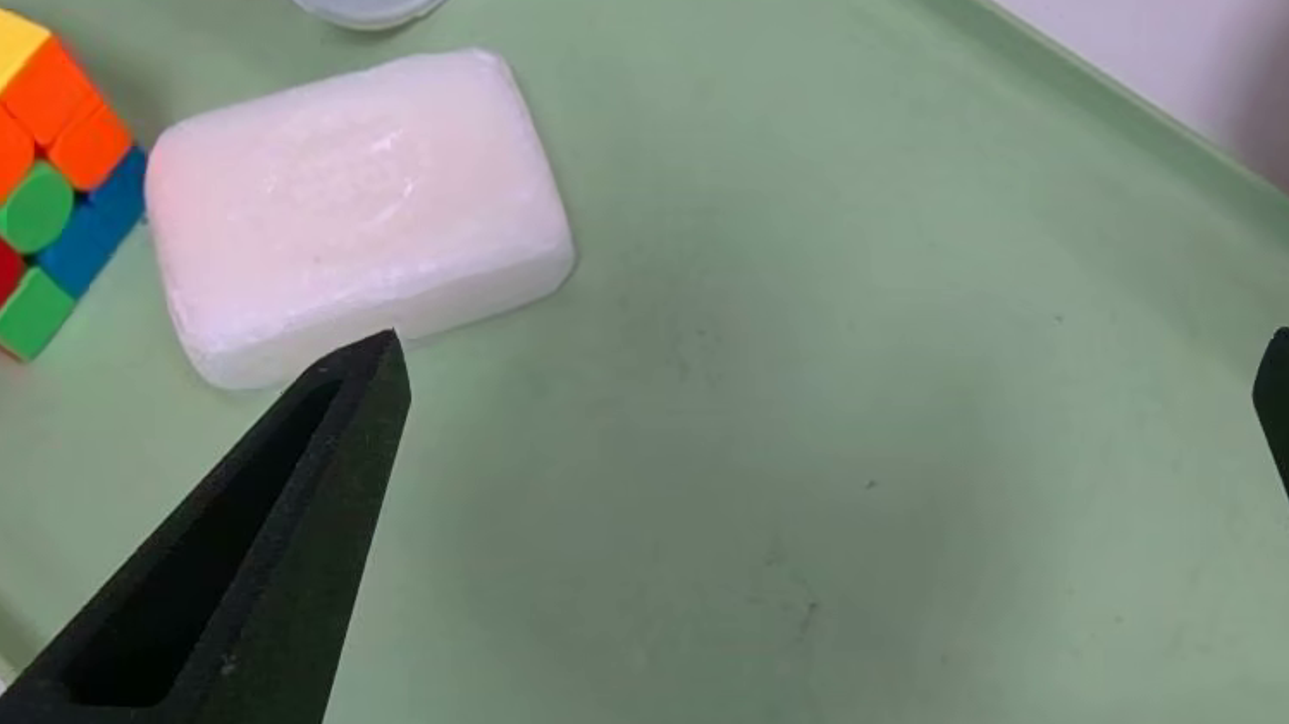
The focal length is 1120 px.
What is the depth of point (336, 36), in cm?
28.9
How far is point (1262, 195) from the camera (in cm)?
27.6
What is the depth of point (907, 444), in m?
0.26
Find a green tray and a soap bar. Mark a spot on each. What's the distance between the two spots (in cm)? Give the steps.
Green tray: at (849, 705), depth ≈ 23.4 cm
Soap bar: at (351, 195), depth ≈ 24.0 cm
Gap across the image ≈ 15.2 cm
Depth gap = 24.0 − 23.4 = 0.6 cm
Total distance = √(gap across the image² + depth gap²) = √(15.2² + 0.6²) = 15.2 cm
